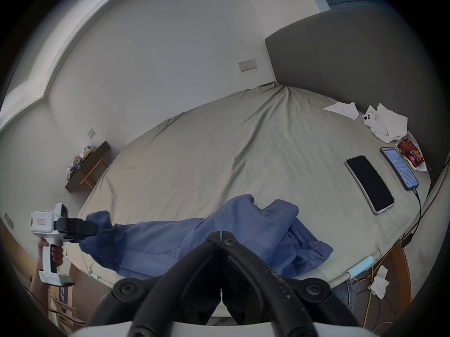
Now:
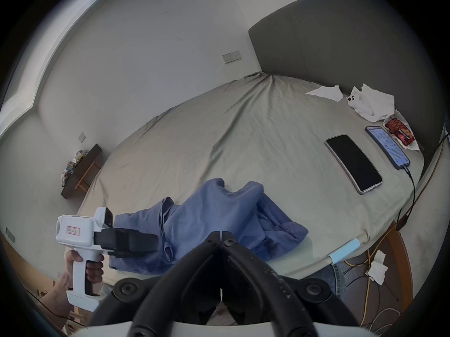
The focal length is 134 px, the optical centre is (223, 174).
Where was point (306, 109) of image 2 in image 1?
[325, 126]
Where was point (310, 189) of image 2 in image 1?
[333, 209]
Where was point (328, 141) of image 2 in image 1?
[347, 161]
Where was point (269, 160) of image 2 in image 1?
[294, 177]
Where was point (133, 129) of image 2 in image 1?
[144, 130]
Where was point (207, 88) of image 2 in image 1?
[221, 95]
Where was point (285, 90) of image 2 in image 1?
[303, 103]
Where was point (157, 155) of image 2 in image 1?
[171, 161]
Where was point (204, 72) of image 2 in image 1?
[219, 79]
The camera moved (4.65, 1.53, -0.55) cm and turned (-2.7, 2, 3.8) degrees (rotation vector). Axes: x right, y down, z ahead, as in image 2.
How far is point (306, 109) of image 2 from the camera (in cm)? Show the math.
In image 1: (325, 126)
Lens distortion: too large to triangulate
Depth ≈ 37.6 cm
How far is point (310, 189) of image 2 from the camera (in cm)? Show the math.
In image 1: (333, 209)
Lens distortion: too large to triangulate
Depth ≈ 20.8 cm
